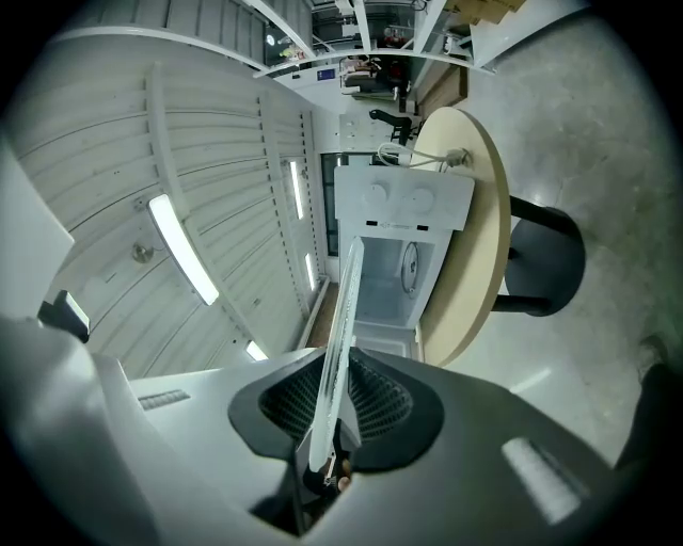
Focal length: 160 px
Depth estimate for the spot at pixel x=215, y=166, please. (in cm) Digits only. 161.3
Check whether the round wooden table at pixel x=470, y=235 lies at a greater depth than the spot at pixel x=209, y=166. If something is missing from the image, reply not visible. nope
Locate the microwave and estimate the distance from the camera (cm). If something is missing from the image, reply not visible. x=397, y=256, 67.6 cm
